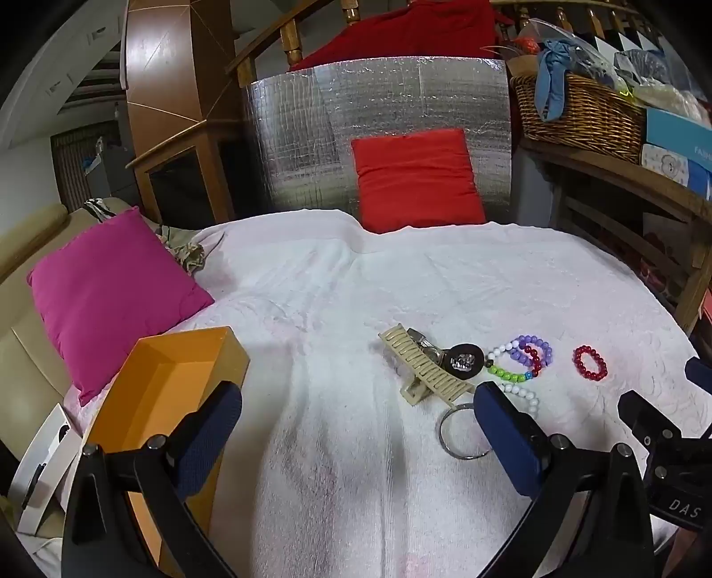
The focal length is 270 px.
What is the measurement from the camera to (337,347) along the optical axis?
36.0 centimetres

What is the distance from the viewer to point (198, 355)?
35.2cm

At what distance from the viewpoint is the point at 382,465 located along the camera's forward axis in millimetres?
220

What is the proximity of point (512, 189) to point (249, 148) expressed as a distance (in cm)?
108.0

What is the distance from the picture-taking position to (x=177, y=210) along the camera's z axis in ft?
2.84

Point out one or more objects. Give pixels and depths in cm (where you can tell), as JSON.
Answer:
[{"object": "red cushion", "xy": [416, 178], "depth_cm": 78.8}, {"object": "metal ring", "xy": [463, 434]}, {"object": "beige hair clip", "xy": [423, 371], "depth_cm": 25.9}, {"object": "pink cushion", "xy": [111, 294]}, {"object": "white towel", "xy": [338, 445], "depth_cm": 24.6}, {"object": "open orange box", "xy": [169, 391], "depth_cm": 31.9}]

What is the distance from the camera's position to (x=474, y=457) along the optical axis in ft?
0.68

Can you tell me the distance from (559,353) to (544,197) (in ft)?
3.26

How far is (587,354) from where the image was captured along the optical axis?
0.27m

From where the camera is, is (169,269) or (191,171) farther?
(191,171)

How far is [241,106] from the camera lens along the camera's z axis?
0.79 metres

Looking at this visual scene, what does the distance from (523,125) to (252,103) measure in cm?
97.7

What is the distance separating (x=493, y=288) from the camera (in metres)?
0.41

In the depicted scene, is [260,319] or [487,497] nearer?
[487,497]

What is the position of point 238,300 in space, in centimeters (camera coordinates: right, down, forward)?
(-23.9, -0.9, 52.5)

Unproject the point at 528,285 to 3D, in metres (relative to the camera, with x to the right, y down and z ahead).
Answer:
(0.298, -0.034, 0.403)

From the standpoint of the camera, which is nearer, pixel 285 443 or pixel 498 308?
pixel 285 443

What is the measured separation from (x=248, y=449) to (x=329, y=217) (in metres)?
0.58
